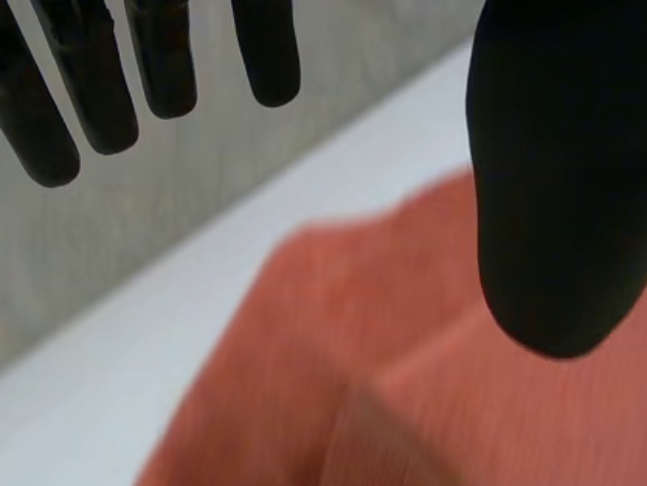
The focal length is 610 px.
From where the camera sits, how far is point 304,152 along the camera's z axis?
2.157ft

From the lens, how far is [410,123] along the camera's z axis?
56.8cm

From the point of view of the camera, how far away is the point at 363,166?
53.7 cm

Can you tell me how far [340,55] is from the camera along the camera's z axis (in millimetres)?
646

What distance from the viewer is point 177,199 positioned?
0.615 m

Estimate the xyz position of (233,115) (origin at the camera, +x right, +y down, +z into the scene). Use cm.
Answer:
(-9.2, -12.9, 61.7)

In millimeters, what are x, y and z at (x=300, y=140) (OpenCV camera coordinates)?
(-26, -108, 651)

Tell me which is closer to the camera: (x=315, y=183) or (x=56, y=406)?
(x=56, y=406)

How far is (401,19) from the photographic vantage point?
662mm

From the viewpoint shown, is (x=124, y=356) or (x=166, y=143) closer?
(x=124, y=356)

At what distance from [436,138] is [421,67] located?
213 mm

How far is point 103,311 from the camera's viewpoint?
578 millimetres

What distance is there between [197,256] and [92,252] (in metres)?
0.116

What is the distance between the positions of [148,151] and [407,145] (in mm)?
252

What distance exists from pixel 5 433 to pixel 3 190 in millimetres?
228

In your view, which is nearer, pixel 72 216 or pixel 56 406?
pixel 56 406

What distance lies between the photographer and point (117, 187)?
1.931 feet
